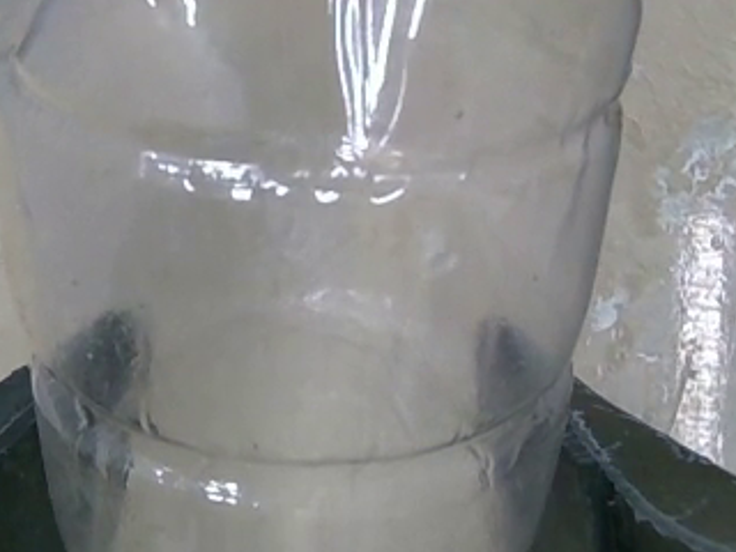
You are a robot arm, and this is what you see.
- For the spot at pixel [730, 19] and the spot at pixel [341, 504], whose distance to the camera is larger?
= spot at pixel [730, 19]
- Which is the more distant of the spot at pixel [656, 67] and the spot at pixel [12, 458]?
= spot at pixel [656, 67]
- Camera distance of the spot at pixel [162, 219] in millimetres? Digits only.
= 83
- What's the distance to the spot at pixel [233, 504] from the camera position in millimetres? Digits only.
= 72
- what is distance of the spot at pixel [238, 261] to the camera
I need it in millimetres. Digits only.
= 83
